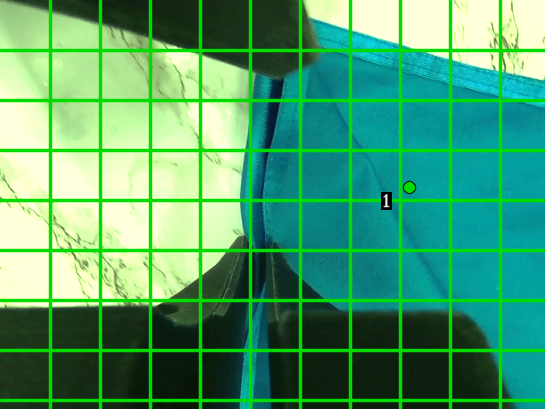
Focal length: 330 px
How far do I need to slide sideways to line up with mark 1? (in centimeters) right by 6.8
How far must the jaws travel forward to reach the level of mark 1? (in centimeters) 2.4
